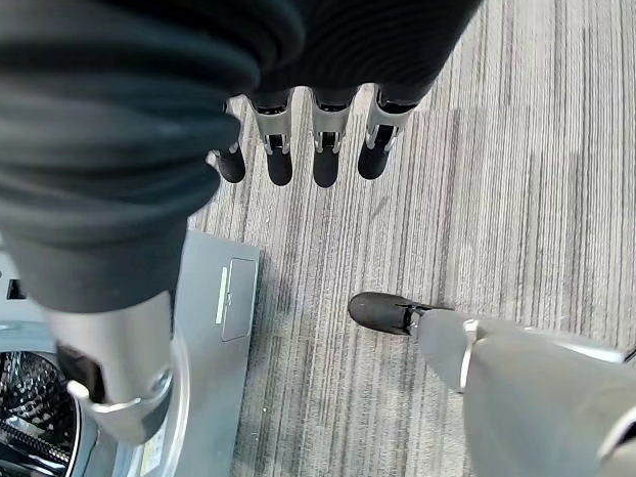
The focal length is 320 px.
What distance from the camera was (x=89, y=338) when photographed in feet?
0.19

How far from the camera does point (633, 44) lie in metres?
0.57

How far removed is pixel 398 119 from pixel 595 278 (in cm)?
56.8

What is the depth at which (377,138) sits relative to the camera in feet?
0.53

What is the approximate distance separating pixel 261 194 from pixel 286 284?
177 millimetres

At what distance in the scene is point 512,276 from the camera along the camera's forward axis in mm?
540

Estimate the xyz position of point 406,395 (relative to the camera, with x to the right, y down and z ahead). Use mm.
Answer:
(144, 258, 527)

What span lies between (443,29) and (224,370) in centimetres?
51.4

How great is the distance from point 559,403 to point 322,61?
133 mm

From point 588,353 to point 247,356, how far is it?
1.586 ft

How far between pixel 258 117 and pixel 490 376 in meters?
0.16

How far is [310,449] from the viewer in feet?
1.77

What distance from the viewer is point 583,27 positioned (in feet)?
1.95

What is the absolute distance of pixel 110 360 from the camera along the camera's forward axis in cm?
6.2

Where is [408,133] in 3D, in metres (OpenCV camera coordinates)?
(0.161, -0.188, 0.600)

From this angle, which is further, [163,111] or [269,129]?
[269,129]

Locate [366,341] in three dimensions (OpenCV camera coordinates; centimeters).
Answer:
(8.2, 17.5, 54.7)

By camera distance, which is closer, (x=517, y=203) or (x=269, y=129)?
(x=269, y=129)

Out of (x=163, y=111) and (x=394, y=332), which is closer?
(x=163, y=111)

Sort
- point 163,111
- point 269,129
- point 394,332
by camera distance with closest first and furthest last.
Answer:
point 163,111 → point 269,129 → point 394,332

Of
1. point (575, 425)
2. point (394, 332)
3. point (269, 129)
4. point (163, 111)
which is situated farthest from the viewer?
point (394, 332)

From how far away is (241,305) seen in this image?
53.4 cm

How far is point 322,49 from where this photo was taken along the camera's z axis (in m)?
0.07
